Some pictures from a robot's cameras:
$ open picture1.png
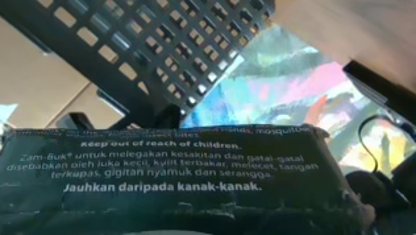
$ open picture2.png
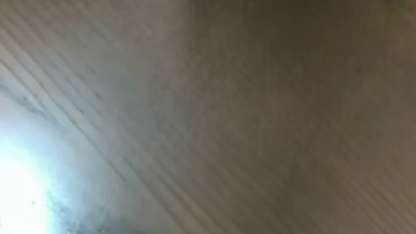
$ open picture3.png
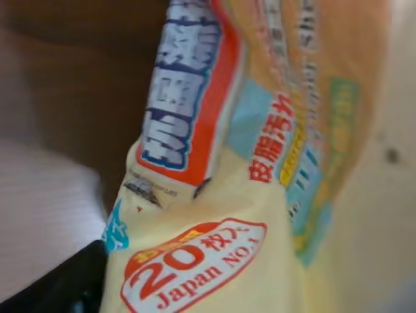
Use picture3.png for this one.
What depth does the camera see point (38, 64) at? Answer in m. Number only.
0.098
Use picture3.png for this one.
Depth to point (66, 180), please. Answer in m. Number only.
0.117
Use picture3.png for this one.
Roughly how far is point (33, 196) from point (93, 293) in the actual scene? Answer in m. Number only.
0.060
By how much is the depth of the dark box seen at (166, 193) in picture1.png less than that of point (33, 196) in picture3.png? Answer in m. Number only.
0.052
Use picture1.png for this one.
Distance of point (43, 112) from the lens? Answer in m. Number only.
0.939
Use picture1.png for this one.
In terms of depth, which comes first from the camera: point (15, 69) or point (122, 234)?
point (122, 234)
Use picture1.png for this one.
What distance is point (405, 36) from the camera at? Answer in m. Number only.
0.422
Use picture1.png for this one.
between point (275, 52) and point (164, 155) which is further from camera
point (275, 52)
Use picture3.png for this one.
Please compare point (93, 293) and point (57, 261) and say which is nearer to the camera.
point (93, 293)
